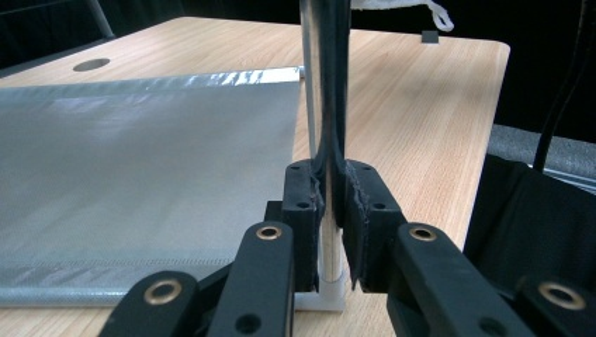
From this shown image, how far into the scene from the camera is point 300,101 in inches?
11.93

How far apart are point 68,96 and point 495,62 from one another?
0.497m

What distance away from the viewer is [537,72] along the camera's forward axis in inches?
33.60

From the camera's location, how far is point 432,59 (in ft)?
1.169

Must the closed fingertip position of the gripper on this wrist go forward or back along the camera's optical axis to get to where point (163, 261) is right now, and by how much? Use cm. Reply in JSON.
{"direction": "forward", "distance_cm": 5.6}

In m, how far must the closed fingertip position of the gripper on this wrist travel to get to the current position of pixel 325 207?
0.018

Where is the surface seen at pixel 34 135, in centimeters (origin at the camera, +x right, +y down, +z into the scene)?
(-25.7, -3.3, 29.5)

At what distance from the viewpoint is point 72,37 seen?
4.852 feet

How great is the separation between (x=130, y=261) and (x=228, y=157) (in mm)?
100

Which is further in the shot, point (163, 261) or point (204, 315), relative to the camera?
point (163, 261)

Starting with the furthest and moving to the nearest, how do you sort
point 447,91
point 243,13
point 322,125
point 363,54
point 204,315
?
point 243,13 > point 363,54 > point 447,91 > point 322,125 > point 204,315

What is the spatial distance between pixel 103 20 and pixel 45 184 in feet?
5.402

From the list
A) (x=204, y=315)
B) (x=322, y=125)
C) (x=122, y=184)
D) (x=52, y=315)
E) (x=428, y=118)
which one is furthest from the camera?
(x=428, y=118)

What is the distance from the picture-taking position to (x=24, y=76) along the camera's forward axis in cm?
43.2

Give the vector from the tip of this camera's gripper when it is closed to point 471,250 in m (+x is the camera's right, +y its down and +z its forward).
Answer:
(0.088, 0.039, 0.058)

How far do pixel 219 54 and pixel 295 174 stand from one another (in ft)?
1.287

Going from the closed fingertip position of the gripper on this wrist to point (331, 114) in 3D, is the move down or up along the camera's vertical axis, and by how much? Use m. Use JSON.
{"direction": "up", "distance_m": 0.022}

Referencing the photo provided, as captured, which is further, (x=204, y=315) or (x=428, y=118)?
(x=428, y=118)

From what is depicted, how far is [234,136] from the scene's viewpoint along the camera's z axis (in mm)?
263

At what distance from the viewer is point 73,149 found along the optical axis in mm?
269

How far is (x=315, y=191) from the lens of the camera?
0.290 ft

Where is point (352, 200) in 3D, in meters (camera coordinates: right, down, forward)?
(0.016, 0.009, 0.089)

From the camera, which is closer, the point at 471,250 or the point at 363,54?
the point at 471,250

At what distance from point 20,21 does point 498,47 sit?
1.859 metres

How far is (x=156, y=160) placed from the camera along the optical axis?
0.806 feet

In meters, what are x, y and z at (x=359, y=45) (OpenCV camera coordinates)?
(0.082, -0.168, 0.414)

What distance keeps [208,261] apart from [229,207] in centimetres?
4.1
